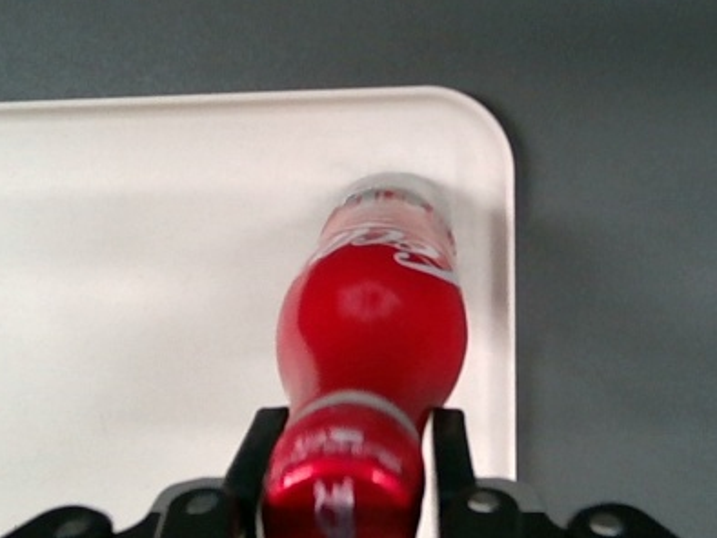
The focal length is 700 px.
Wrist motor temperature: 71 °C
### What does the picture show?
A robot gripper's black fingers are on either side of a red bottle with white lettering, over a white tray on a dark grey surface.

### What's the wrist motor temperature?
71 °C

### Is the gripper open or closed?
Closed around an object

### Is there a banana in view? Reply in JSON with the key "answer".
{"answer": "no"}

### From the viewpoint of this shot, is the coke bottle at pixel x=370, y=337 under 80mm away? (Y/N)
N.

